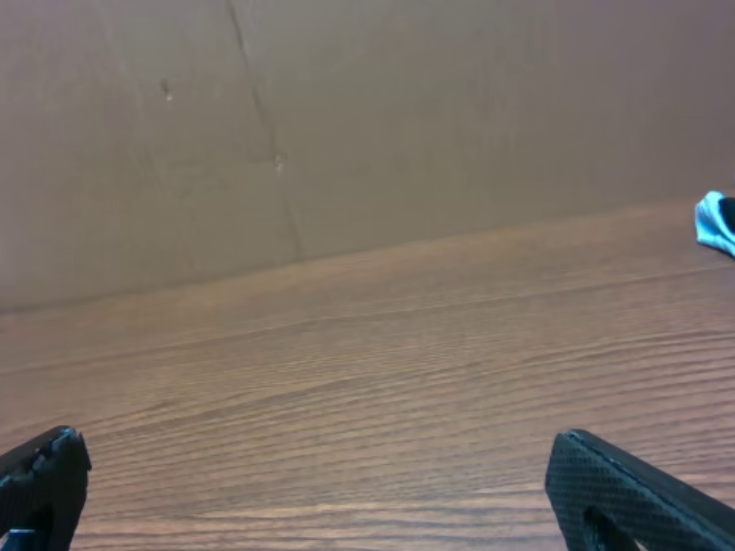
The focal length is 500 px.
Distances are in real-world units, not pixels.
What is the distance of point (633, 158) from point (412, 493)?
464mm

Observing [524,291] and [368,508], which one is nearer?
[368,508]

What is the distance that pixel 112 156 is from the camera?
57.8 cm

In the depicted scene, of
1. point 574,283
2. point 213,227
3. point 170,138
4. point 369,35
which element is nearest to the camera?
point 574,283

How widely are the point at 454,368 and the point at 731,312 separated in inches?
8.32

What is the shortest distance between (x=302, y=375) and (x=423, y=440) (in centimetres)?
12.9

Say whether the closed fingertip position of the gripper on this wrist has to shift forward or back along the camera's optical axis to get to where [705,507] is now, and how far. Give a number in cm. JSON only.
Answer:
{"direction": "back", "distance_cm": 2.7}

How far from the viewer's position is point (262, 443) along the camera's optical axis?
36.2 centimetres

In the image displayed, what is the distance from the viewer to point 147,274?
653 mm

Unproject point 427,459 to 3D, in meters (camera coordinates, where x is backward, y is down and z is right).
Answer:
(-0.324, 0.119, 0.038)

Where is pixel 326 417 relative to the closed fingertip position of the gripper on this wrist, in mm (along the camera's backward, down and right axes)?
(-282, 73, -22)

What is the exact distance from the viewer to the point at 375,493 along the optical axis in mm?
307

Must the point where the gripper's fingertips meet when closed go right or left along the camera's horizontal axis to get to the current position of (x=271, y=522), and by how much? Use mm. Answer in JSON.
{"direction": "left", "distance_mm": 49}

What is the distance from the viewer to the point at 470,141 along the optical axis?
0.571 meters

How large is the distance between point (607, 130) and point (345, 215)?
30.3 centimetres

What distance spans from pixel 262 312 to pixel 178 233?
18.4 cm

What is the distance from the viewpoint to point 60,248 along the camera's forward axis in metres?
0.636

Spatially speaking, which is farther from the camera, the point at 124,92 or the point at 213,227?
the point at 213,227

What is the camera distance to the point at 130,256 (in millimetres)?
641

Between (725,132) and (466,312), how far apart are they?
35.9cm

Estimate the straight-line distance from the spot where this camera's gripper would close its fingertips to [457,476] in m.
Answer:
0.241

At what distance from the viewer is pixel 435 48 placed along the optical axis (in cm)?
52.6

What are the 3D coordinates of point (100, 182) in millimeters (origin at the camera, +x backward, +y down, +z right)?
(-592, -117, -337)

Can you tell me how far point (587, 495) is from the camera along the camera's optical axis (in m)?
0.087

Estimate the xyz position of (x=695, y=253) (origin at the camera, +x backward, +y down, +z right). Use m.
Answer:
(-0.487, -0.020, 0.301)

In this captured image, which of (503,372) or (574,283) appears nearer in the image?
(503,372)

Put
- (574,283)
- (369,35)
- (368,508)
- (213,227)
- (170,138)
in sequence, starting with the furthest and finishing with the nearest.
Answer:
(213,227), (170,138), (369,35), (574,283), (368,508)
